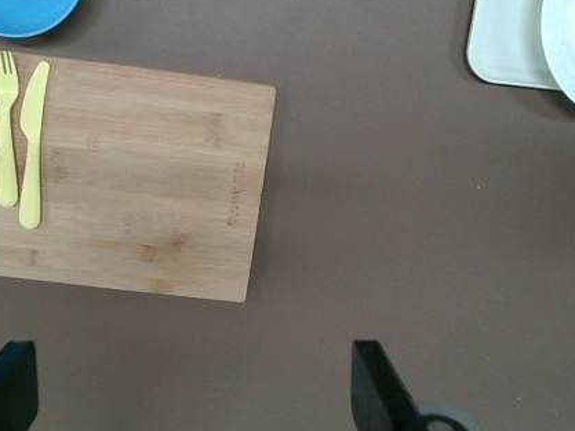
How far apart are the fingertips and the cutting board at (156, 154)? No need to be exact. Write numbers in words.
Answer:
Three hundred ninety-five millimetres
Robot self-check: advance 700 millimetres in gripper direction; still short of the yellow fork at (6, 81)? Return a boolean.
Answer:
False
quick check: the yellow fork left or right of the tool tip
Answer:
Left
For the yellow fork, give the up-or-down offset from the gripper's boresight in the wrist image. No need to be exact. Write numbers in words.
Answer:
Up ninety-eight millimetres
